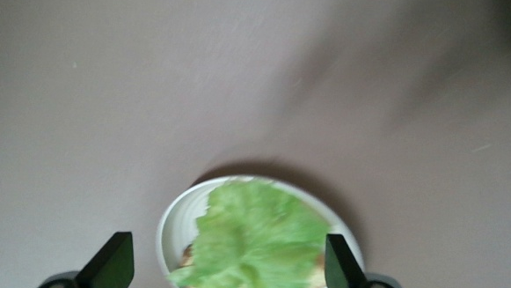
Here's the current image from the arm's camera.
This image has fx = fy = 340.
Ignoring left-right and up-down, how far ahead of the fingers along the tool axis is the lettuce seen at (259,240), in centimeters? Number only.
13.4

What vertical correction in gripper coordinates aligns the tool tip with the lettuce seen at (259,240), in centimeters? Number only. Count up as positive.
-6.6

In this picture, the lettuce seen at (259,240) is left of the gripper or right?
right

